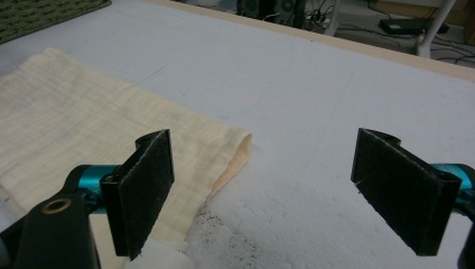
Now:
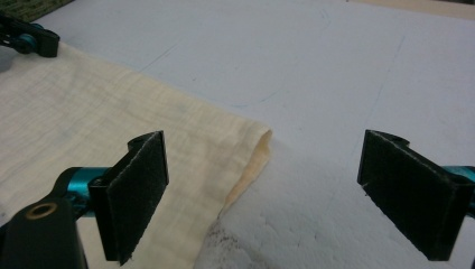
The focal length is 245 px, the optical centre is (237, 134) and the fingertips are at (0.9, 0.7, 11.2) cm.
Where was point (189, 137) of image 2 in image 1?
[183, 139]
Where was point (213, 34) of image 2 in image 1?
[200, 58]
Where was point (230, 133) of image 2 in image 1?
[218, 137]
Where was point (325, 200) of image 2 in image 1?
[291, 188]
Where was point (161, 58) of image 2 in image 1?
[156, 75]
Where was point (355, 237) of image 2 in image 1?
[313, 215]
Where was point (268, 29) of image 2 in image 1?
[247, 58]
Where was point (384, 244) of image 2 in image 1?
[334, 220]
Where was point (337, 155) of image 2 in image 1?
[301, 156]
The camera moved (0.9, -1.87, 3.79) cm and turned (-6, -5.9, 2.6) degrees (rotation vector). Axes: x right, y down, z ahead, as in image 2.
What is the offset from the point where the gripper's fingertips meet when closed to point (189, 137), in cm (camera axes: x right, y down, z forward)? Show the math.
In image 1: (183, 139)
Lens distortion: small
Without the rotation = (183, 139) rotated by (6, 5.9, -2.6) degrees = (209, 115)
Parallax in y = 115 − 137 = -22 px
Pixels from centre = 115 − 134 = -19 px
Depth = (focal length × move down − pixels from centre × move ahead) / parallax = (245 × (-1.87) − (-19) × 3.79) / (-22) = (-458.15 − (-72.01)) / (-22) = -386.14 / (-22) = 17.6 cm
Right of the camera = (x − centre x) × depth / focal length = (189 − 237) × 17.6 / 245 = -3.4 cm
Down from the camera = (y − centre y) × depth / focal length = (137 − 134) × 17.6 / 245 = 0.2 cm
Offset = (right, down, depth) − fingertips = (-3.4, 0.2, 17.6) − (0.9, 0.7, 11.2) = (-4.3, -0.5, 6.4) cm
Between the fingers? no
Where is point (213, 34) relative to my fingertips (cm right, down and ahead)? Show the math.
In image 1: (200, 58)
Lens distortion: small
Without the rotation = (200, 58) rotated by (6, 5.9, -2.6) degrees = (221, 31)
Parallax in x = 221 − 213 = 8 px, too small to triangulate
Depth ≈ 27.1 cm
Right of the camera = (x − centre x) × depth / focal length = (213 − 237) × 27.1 / 245 = -2.7 cm
Down from the camera = (y − centre y) × depth / focal length = (34 − 134) × 27.1 / 245 = -11.1 cm
Offset = (right, down, depth) − fingertips = (-2.7, -11.1, 27.1) − (0.9, 0.7, 11.2) = (-3.6, -11.8, 15.9) cm
Between the fingers? no
